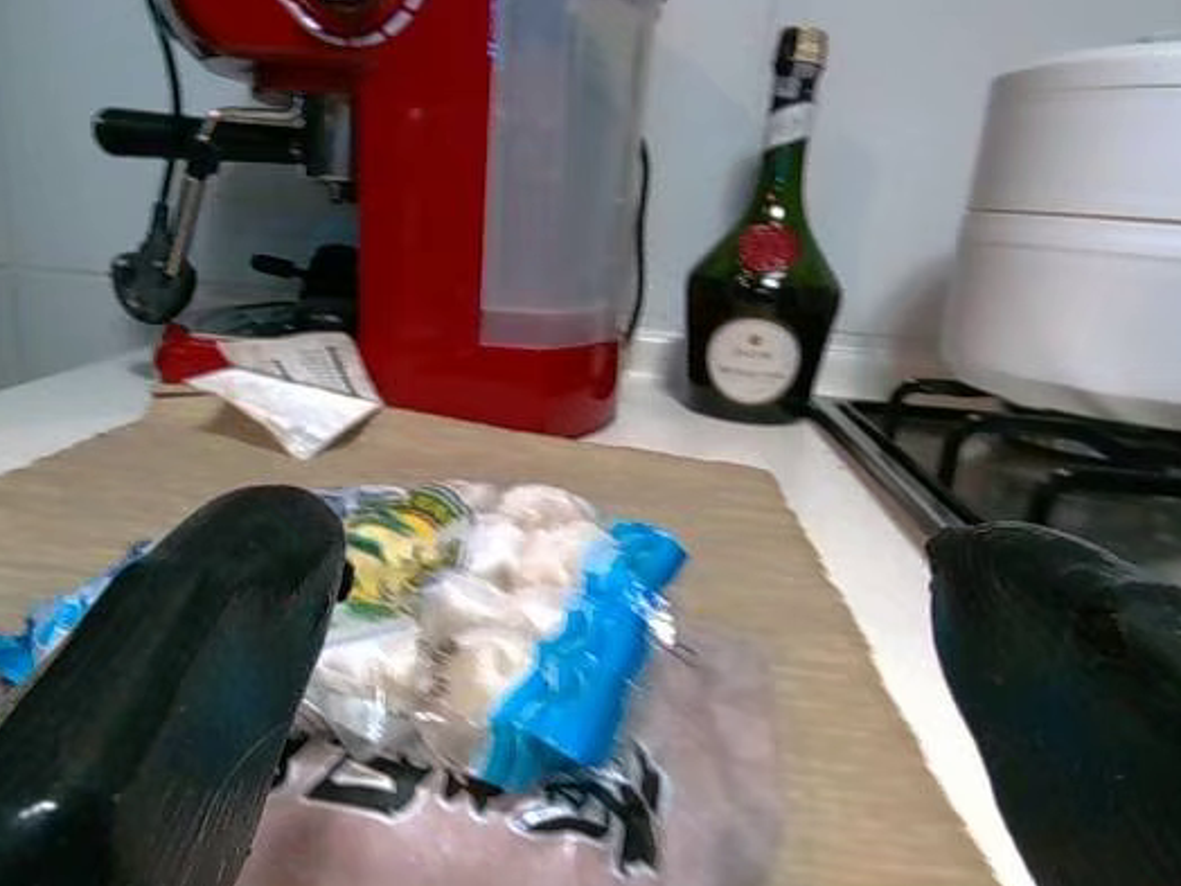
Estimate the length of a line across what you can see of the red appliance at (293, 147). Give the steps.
Physical size ≈ 32.3 cm
Endpoints: (99, 127), (635, 183)
Apparent size = sqrt((635 - 99)^2 + (183 - 127)^2) = 539 px
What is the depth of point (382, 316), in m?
0.463
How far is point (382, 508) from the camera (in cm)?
20.0
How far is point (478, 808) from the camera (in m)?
0.145
